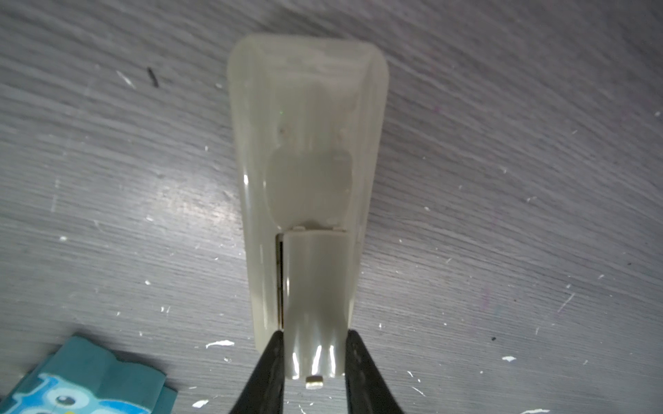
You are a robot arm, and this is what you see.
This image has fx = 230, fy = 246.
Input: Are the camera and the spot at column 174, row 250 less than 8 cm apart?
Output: Nope.
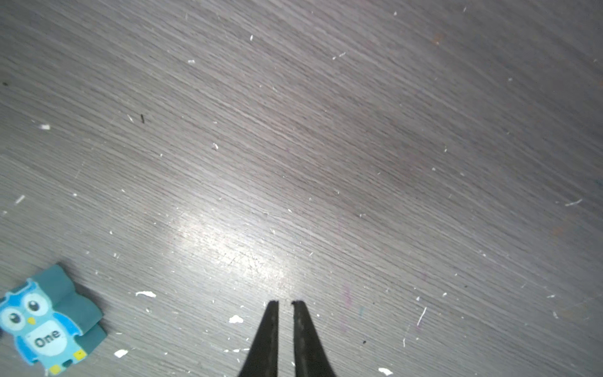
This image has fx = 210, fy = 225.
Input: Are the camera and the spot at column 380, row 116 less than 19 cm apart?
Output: Yep.
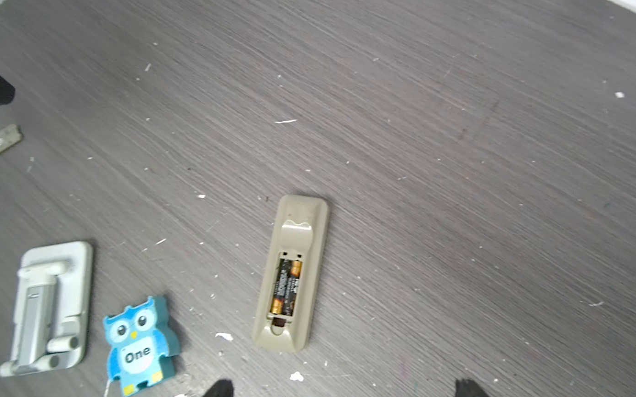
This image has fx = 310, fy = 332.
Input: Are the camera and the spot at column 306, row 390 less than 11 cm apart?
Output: Nope.
